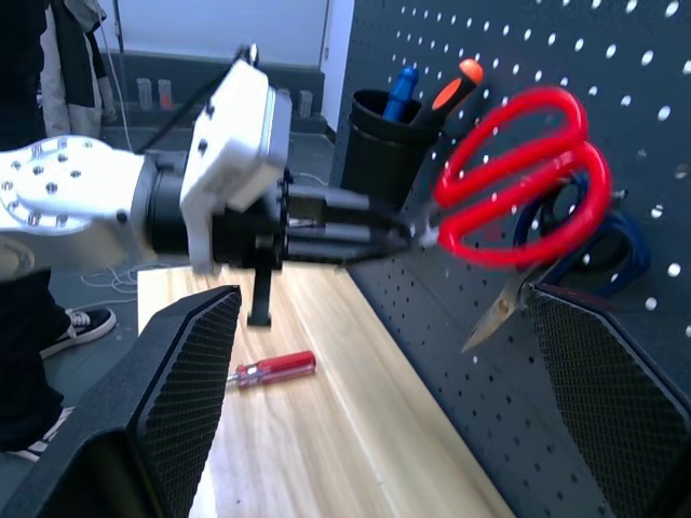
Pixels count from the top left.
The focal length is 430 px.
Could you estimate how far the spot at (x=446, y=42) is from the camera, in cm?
38

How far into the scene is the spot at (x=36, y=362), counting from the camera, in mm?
1003

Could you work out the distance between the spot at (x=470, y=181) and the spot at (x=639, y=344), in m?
0.17

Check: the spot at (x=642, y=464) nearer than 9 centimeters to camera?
Yes.

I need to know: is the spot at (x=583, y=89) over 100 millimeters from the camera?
Yes.

